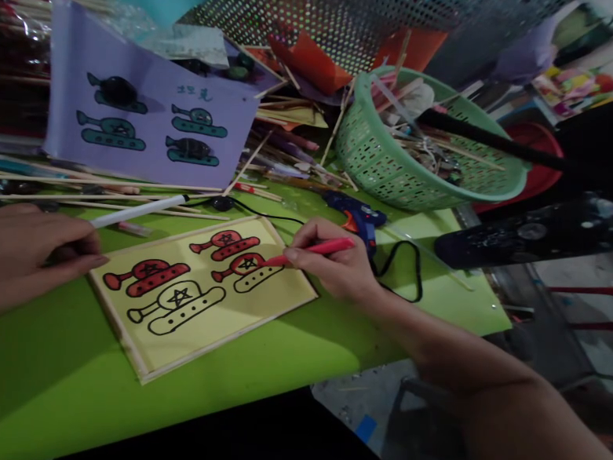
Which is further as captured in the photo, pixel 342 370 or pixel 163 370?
pixel 342 370

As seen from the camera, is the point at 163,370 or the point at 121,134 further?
the point at 121,134

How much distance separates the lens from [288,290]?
10.70 inches

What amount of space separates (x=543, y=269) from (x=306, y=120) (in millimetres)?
3202

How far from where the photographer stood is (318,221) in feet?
0.78

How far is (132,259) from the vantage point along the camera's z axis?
8.23 inches

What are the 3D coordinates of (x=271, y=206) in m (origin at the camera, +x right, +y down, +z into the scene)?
(-0.046, -0.040, 0.316)

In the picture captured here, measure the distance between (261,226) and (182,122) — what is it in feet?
0.55

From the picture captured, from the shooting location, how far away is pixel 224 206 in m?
0.28

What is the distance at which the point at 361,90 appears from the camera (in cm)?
33.0

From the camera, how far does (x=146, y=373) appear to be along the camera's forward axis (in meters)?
0.18

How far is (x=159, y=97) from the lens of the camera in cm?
22.6

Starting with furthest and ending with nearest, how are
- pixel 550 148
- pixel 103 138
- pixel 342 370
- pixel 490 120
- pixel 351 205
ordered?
pixel 550 148 > pixel 490 120 > pixel 351 205 > pixel 342 370 > pixel 103 138

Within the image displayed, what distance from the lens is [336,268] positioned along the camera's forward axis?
223 mm

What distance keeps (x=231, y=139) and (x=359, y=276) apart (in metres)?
0.23

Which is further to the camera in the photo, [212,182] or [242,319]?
[212,182]

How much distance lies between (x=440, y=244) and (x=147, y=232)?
41.9 centimetres

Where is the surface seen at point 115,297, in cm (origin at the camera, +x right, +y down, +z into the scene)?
(-16.7, 7.8, 18.9)

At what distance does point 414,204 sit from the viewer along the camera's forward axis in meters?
0.40

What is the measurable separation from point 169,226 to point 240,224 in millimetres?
78

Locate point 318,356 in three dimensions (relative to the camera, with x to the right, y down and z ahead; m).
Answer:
(0.011, 0.174, 0.259)

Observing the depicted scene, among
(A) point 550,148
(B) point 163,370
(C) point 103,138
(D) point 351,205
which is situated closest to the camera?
(B) point 163,370

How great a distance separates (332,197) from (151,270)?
250 mm
